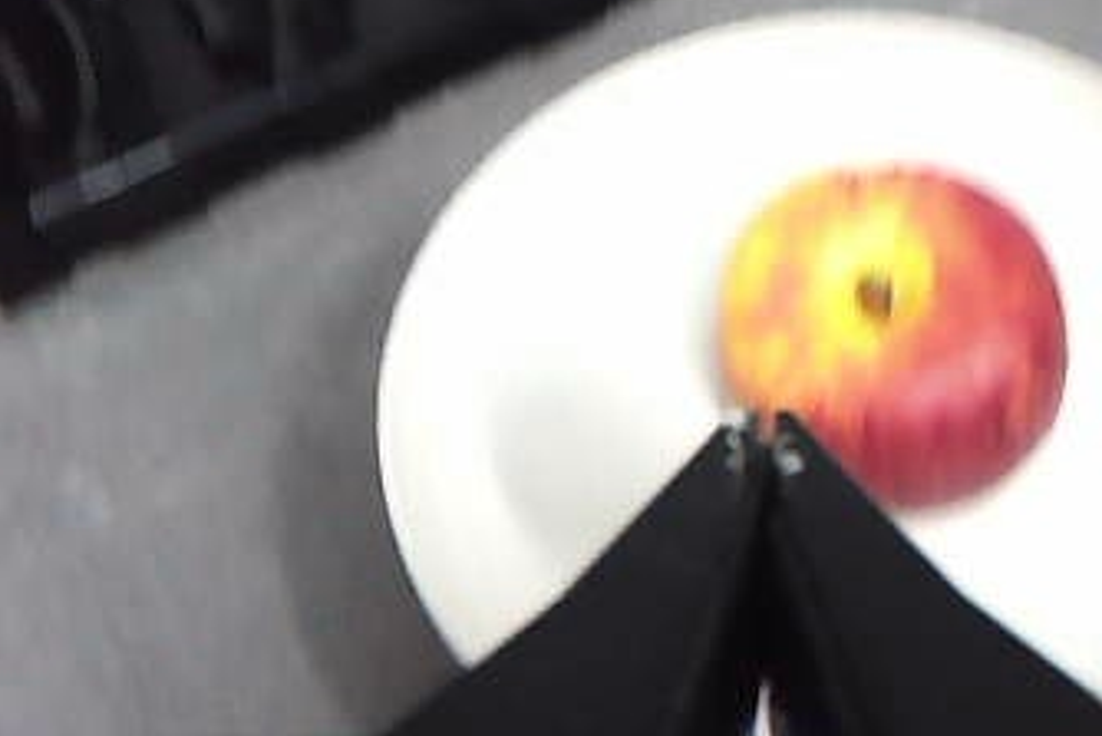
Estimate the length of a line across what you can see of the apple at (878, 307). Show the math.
Physical size ~ 8.1 cm
Opposite edges: (753, 221), (1052, 427)
Size in the image = sqrt((1052 - 753)**2 + (427 - 221)**2) = 363 px
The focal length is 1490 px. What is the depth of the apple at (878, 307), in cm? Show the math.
Depth = focal length * physical size / size in the image = 1490 * 8.1 / 363 = 33.2 cm
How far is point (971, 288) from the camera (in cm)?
32.3
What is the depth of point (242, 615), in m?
0.317
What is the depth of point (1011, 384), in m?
0.315
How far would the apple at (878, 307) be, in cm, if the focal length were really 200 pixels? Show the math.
Depth = focal length * physical size / size in the image = 200 * 8.1 / 363 = 4.5 cm
